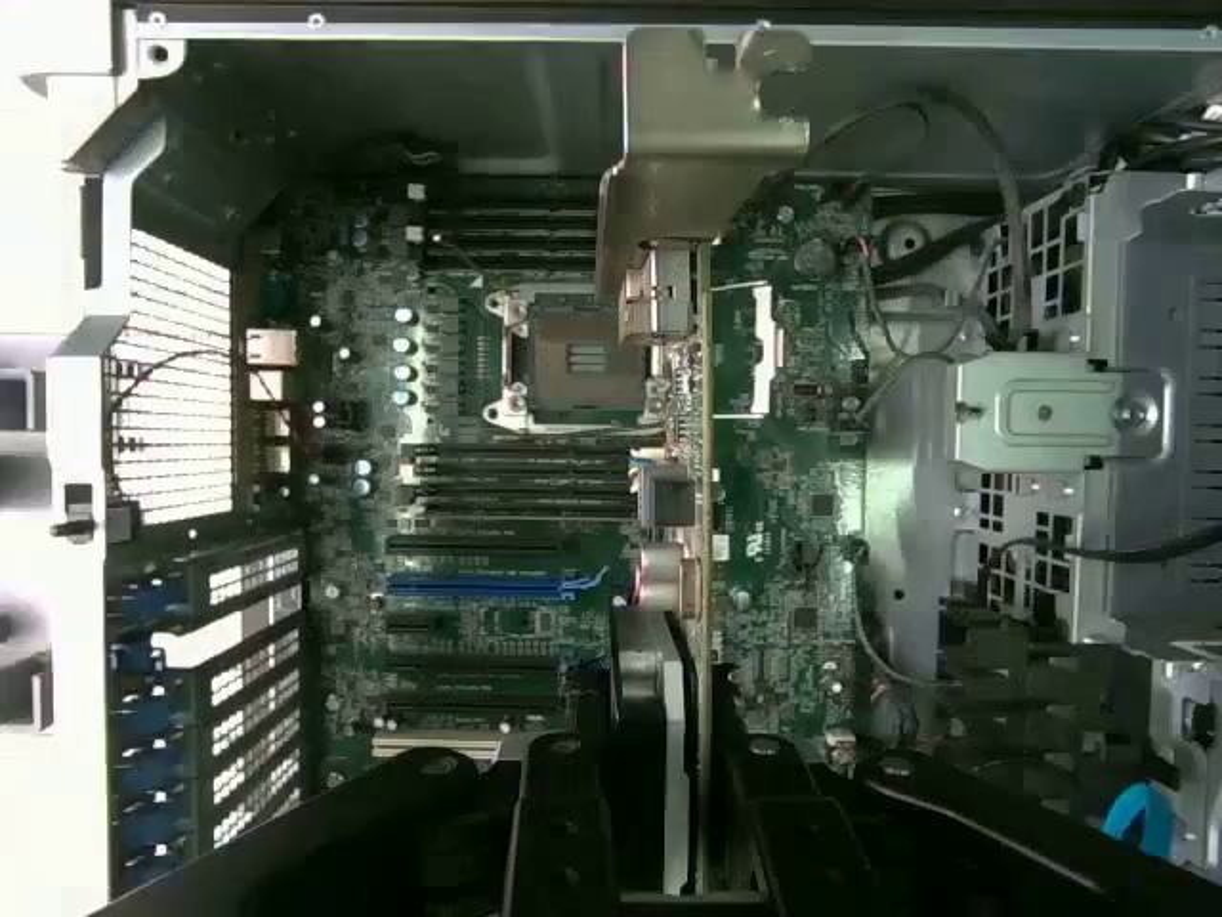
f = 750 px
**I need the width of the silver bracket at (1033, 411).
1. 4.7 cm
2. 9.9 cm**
1

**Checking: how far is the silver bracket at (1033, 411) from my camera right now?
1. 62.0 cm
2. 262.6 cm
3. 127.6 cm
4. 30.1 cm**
4

